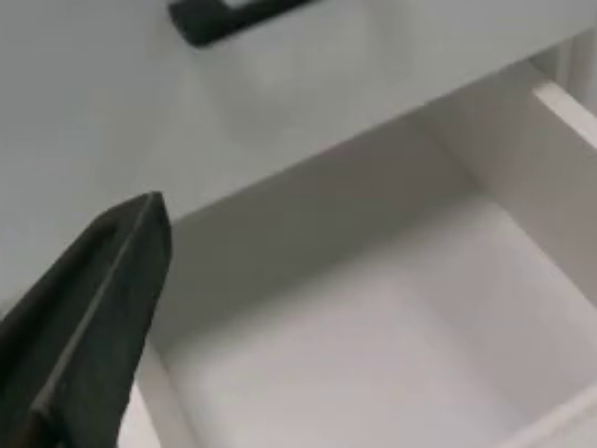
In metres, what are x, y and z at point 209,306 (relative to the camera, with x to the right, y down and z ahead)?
(-0.064, 0.061, 0.539)

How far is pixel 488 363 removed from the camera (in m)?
0.469

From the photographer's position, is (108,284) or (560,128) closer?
(108,284)

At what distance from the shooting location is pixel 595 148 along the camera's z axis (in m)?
0.415

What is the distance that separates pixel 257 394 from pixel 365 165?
22.3cm

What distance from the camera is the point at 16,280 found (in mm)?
305

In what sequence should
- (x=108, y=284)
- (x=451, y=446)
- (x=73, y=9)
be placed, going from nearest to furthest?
(x=108, y=284) < (x=73, y=9) < (x=451, y=446)

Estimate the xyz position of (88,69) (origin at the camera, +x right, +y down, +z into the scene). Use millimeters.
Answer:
(-71, -53, 257)

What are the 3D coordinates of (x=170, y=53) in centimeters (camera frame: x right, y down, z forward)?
(-4.5, -6.1, 26.7)

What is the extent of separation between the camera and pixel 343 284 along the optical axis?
53.0 centimetres

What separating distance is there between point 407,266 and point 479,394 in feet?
0.377

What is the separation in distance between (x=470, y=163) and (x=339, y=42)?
30.5 cm

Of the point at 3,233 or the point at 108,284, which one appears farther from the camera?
the point at 3,233

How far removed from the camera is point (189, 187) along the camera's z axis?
31.3 centimetres

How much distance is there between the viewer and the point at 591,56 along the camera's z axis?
1.244ft

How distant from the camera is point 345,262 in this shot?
544 millimetres

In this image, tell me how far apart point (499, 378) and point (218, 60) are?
29.4 cm

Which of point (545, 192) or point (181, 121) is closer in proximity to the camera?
point (181, 121)

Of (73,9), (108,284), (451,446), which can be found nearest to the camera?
(108,284)

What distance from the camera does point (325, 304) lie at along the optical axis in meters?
0.520

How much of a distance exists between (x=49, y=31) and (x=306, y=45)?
0.095m

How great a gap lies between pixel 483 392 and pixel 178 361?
0.698ft

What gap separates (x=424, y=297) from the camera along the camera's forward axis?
19.97 inches
